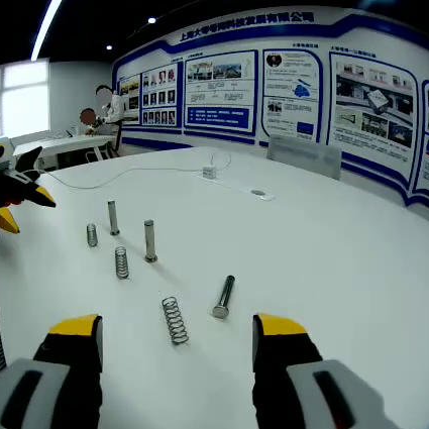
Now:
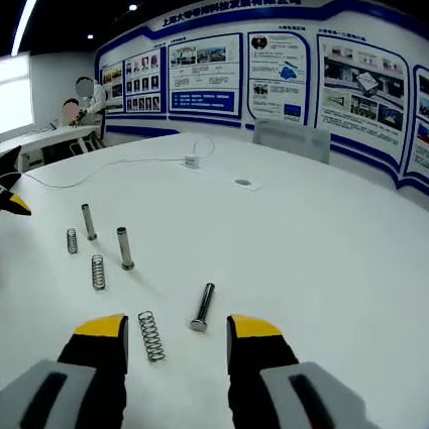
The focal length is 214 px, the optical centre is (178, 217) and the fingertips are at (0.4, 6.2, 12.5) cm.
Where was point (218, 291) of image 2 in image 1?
[237, 283]
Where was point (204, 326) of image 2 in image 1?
[226, 312]
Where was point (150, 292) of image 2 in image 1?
[173, 282]
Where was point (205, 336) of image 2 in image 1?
[227, 323]
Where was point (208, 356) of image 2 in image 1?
[230, 341]
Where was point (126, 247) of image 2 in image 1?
[151, 241]
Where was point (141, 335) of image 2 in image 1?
[165, 320]
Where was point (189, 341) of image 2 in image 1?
[211, 327]
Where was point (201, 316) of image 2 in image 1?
[222, 304]
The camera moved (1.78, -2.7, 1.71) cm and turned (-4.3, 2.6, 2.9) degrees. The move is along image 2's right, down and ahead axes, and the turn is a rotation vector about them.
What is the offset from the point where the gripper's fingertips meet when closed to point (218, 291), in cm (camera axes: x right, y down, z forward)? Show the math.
In image 1: (237, 283)
Lens distortion: small
Without the rotation = (237, 283) rotated by (4.3, -2.6, -2.9) degrees = (228, 262)
Parallax in y = 262 − 291 = -29 px
Pixels from centre = 262 − 217 = 45 px
Depth = (focal length × move down − pixels from centre × move ahead) / parallax = (214 × (-2.7) − 45 × 1.71) / (-29) = (-577.8 − 76.95) / (-29) = -654.75 / (-29) = 22.6 cm
Right of the camera ≈ 4.4 cm
Down from the camera ≈ 8.3 cm
Offset = (right, down, depth) − fingertips = (4.4, 8.3, 22.6) − (0.4, 6.2, 12.5) = (4.0, 2.1, 10.1) cm
Between the fingers? no
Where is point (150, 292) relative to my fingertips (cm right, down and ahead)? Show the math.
In image 1: (173, 282)
Lens distortion: small
Without the rotation = (173, 282) rotated by (4.3, -2.6, -2.9) degrees = (166, 265)
Parallax in y = 265 − 292 = -27 px
Pixels from centre = 265 − 217 = 48 px
Depth = (focal length × move down − pixels from centre × move ahead) / parallax = (214 × (-2.7) − 48 × 1.71) / (-27) = (-577.8 − 82.08) / (-27) = -659.88 / (-27) = 24.4 cm
Right of the camera ≈ -3.3 cm
Down from the camera ≈ 9.0 cm
Offset = (right, down, depth) − fingertips = (-3.3, 9.0, 24.4) − (0.4, 6.2, 12.5) = (-3.7, 2.8, 11.9) cm
Between the fingers? no
